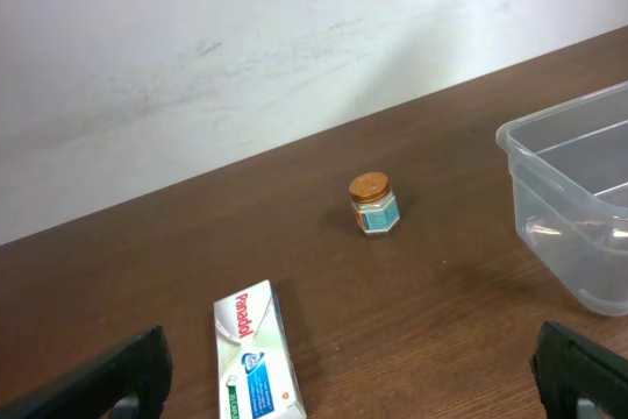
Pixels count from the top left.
As seen in the photo, from the box at <616, 155> the gripper is off to the left.
For the small white carton at <257, 384> versus the box at <616, 155> in the camera frame, the vertical direction is down.
Left/right direction to push the gold lid to the small white carton at <257, 384>: left.
For the gold lid versus the small white carton at <257, 384> in the camera frame, the vertical direction is up.
Distance to the camera of the small white carton at <257, 384>, compared with the gold lid: closer.
